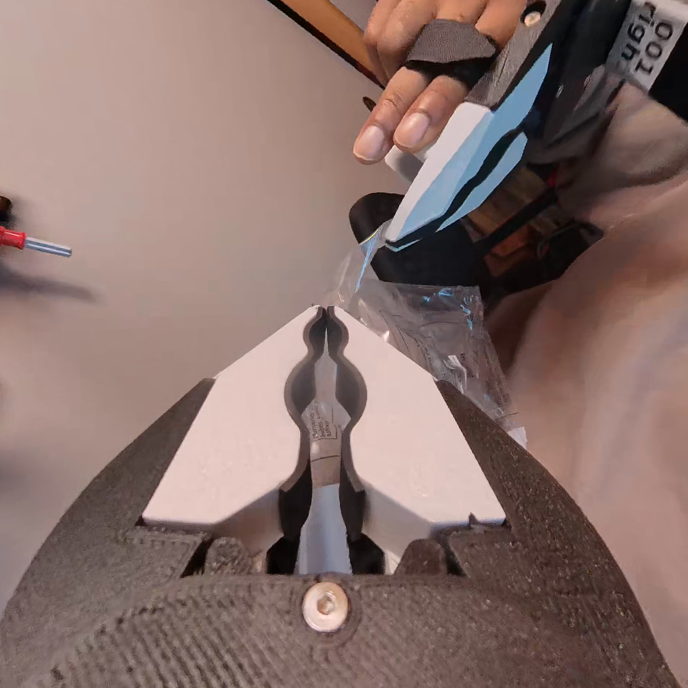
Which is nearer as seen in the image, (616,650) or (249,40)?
(616,650)

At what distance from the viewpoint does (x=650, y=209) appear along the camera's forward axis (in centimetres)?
33.6

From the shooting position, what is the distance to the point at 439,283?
333mm

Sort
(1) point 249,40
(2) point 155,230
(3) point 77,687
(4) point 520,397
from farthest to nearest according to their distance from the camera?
1. (1) point 249,40
2. (4) point 520,397
3. (2) point 155,230
4. (3) point 77,687

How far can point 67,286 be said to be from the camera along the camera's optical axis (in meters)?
0.164

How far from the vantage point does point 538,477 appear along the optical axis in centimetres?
7.4

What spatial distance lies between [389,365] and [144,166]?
20.9 centimetres

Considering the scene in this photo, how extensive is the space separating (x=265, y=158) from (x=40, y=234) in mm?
180

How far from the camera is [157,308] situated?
0.186 meters

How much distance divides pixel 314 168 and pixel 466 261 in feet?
0.577

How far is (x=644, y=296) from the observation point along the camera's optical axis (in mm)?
306

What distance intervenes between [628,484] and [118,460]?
314 millimetres

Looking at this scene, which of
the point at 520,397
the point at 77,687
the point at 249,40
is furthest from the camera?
the point at 249,40

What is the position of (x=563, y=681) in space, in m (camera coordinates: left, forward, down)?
(-0.025, 0.045, 0.039)

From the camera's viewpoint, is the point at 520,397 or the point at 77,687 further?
the point at 520,397

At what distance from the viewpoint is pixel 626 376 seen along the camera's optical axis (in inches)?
11.62

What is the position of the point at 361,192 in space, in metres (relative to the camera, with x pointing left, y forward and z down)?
(-0.015, 0.368, -0.146)

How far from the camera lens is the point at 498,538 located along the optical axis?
0.209 feet

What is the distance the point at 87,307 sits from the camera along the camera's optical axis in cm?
16.6

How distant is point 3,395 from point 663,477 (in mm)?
364

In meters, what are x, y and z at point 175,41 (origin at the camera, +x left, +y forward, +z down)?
(0.135, 0.295, -0.239)
